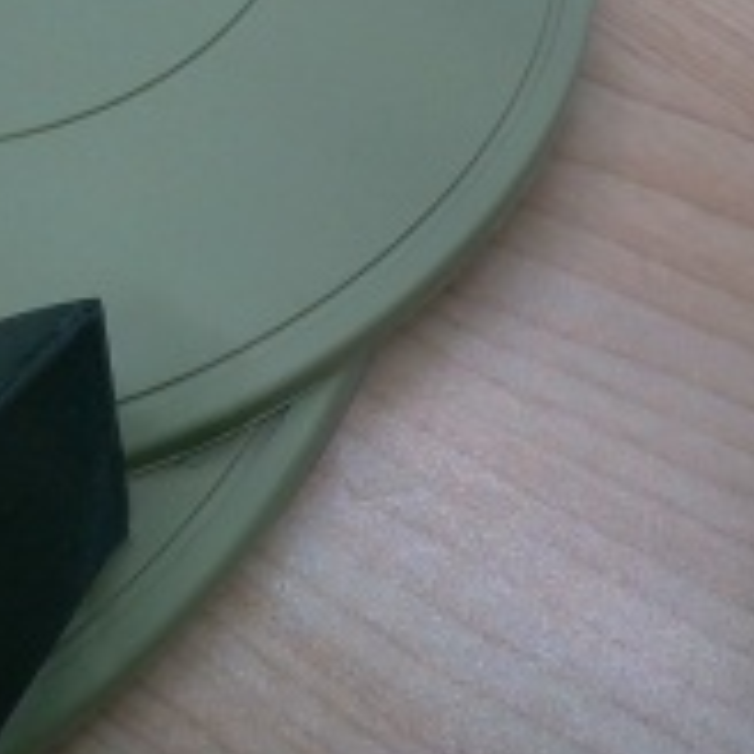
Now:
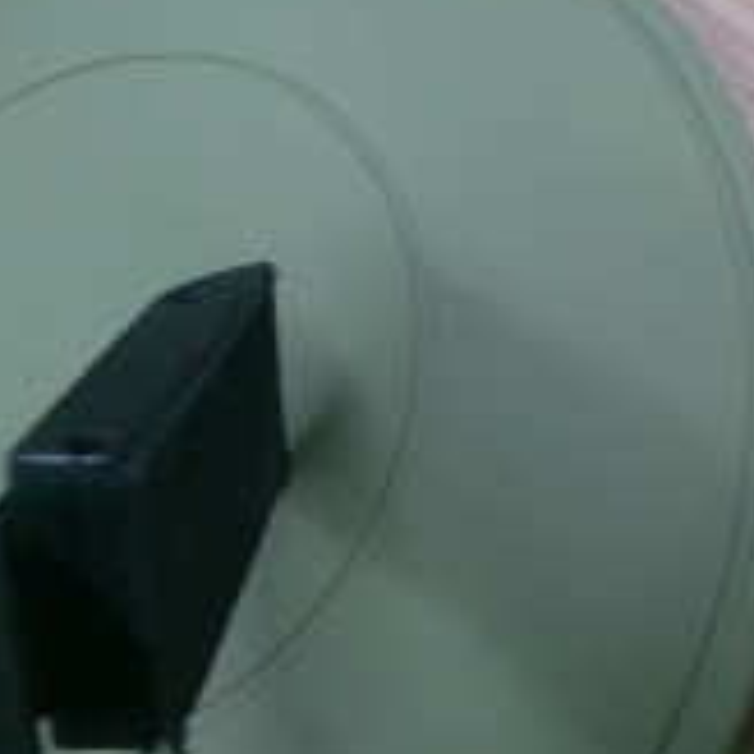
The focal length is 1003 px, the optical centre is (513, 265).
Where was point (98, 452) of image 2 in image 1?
on the gripper
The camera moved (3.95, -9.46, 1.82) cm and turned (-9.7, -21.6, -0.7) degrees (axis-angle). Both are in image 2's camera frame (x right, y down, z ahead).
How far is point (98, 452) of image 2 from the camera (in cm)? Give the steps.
Match in image 1: it moves with the camera, so can't triangulate
Estimated depth ≈ 6.3 cm
